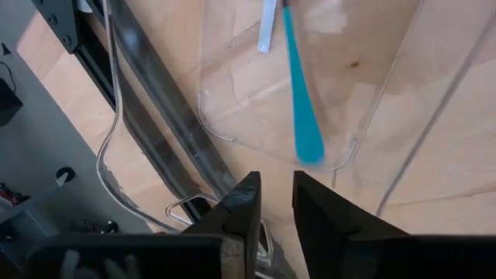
[request] Q: how far are the fingertips from the blue spoon in inches? Digits only.
[reply] 4.5
